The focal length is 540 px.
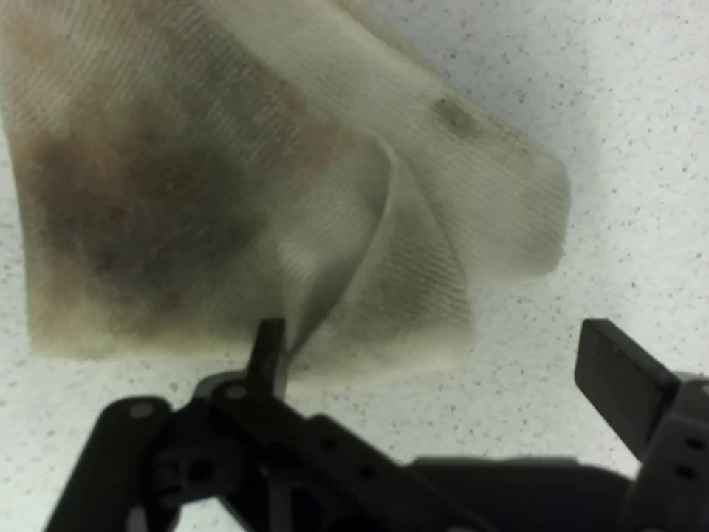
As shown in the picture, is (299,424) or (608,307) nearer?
(299,424)

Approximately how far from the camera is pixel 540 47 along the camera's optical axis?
0.202m

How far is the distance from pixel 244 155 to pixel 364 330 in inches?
2.41

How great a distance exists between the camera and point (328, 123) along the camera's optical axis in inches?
6.31

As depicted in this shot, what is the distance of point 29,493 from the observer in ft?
0.503

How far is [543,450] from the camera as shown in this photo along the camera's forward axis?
21.4 centimetres

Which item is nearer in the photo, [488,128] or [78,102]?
[78,102]

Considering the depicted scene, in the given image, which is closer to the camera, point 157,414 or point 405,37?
point 157,414

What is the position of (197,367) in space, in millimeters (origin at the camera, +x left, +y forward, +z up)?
(49, 166, -32)

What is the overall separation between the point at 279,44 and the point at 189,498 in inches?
4.93

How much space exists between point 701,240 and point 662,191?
29 millimetres

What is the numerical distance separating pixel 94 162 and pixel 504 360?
0.506 ft

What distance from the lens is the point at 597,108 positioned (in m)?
0.211

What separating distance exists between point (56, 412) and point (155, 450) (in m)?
0.078

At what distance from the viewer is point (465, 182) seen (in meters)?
0.174

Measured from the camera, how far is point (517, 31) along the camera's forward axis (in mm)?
199

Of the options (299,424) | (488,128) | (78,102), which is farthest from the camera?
(488,128)

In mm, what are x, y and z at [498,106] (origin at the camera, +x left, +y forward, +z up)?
(-52, 198, 58)

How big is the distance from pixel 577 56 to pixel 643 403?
0.442 feet

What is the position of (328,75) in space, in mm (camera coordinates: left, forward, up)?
(8, 164, 58)

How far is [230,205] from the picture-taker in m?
0.154

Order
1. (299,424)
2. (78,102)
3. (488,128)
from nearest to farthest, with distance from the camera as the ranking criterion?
(299,424), (78,102), (488,128)

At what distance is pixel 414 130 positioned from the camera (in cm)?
17.0
